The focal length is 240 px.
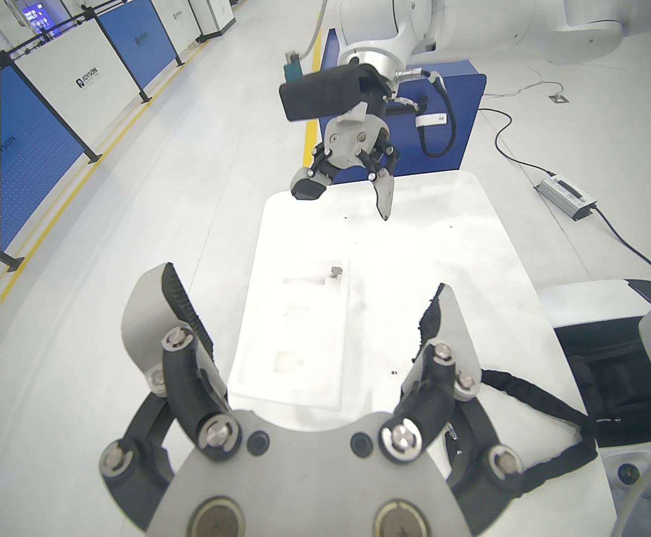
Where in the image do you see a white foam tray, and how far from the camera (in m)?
[305,355], 0.437 m

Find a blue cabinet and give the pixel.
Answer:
(462, 127)

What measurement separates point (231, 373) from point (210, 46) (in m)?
6.225

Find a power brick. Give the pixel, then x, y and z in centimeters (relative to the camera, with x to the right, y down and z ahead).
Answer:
(566, 197), at (129.3, -38.0, 114.4)

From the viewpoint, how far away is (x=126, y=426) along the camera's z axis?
1.042m

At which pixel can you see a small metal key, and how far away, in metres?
(334, 272), 0.522 metres

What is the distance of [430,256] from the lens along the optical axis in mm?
533

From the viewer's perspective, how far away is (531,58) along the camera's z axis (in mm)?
2079

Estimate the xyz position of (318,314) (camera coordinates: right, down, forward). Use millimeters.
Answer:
(13, 82, 480)

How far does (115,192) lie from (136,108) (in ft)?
6.766

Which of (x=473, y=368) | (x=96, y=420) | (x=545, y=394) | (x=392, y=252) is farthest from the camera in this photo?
(x=96, y=420)

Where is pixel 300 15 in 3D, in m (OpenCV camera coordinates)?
(-0.211, -4.879, 4.303)

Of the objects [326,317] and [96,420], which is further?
[96,420]

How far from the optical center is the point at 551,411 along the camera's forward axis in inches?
13.20

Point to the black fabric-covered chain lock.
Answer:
(550,406)

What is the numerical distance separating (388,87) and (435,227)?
38.5cm

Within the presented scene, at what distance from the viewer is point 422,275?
0.513 meters

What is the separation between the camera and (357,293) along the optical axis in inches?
20.41

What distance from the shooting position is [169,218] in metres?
1.763

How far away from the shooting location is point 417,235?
56.8 centimetres

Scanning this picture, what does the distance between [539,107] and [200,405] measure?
2690 mm

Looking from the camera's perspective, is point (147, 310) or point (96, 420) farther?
point (96, 420)
